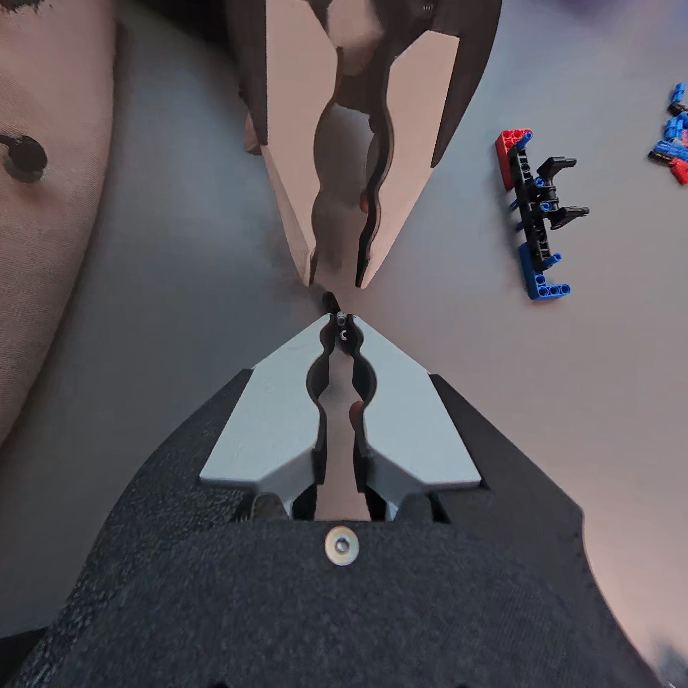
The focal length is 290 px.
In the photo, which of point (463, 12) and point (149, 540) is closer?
point (149, 540)

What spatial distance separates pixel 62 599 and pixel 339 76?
262 millimetres

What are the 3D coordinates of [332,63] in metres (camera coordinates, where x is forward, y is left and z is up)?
(0.102, 0.004, 0.099)

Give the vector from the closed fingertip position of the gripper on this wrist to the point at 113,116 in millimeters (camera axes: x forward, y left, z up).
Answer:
(26, 143, 127)

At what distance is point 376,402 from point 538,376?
152mm

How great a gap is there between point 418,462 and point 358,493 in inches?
4.36

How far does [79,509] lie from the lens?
0.15m

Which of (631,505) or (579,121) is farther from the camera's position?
(579,121)

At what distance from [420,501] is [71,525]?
0.608ft

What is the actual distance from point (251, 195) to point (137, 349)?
0.11m

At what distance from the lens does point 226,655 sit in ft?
0.13

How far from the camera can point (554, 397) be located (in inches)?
7.19

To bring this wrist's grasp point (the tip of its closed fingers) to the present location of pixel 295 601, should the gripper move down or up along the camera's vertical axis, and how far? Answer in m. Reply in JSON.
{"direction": "down", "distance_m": 0.053}

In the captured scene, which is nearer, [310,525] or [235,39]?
[310,525]

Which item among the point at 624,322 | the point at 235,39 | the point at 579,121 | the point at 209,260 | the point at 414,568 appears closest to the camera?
the point at 414,568

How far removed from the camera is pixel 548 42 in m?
0.22

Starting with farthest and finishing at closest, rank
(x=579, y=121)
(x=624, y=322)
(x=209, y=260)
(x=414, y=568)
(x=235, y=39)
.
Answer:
(x=579, y=121) → (x=624, y=322) → (x=209, y=260) → (x=235, y=39) → (x=414, y=568)

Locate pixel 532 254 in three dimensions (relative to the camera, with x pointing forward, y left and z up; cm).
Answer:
(18.4, -12.0, 5.7)

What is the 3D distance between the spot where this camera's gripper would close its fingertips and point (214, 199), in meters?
0.11

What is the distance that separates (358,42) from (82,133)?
0.502ft

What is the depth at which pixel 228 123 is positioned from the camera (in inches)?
7.34

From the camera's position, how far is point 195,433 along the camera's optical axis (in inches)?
2.92

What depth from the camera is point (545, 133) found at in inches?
8.32

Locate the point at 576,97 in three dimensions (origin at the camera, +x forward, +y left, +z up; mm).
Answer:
(219, -176, 187)

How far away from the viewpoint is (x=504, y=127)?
208mm

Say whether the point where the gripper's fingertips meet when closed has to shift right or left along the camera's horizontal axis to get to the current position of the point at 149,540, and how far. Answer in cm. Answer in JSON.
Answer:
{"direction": "left", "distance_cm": 3.6}

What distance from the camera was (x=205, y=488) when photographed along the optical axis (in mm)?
62
